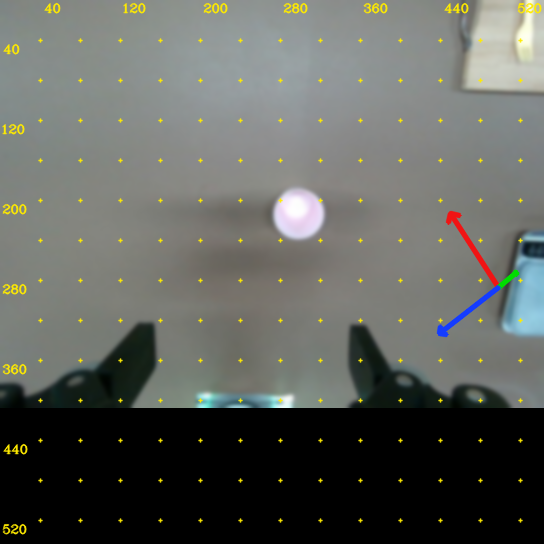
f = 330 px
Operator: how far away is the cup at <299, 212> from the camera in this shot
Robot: 55.9 centimeters.
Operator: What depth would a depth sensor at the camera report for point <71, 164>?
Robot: 54.8 centimeters.
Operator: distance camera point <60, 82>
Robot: 51.6 centimeters.
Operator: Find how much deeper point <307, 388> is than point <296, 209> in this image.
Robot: 11.1 centimeters.
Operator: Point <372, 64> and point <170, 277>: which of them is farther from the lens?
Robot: Point <170, 277>.
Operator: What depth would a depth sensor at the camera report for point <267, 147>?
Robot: 54.9 centimeters.
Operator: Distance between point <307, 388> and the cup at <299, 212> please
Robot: 37.8 centimeters.
